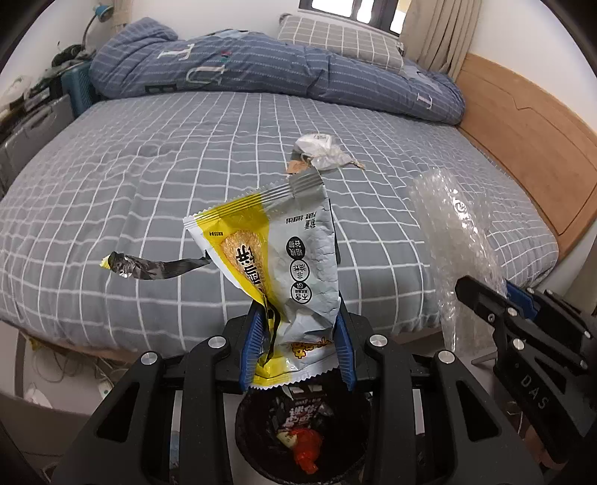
Prompt: farther from camera: the point at (442,255) or the point at (284,69)? Answer in a sentence.
Response: Ranking the point at (442,255) and the point at (284,69) by depth, the farther comes out as the point at (284,69).

Prompt: farther from camera: the point at (373,361) or the point at (123,137)? Answer in a sentence.
Response: Ranking the point at (373,361) and the point at (123,137) by depth, the farther comes out as the point at (123,137).

Prompt: farther from camera: the point at (373,303) or the point at (295,328)? Answer in a sentence.
Response: Ranking the point at (373,303) and the point at (295,328) by depth, the farther comes out as the point at (373,303).

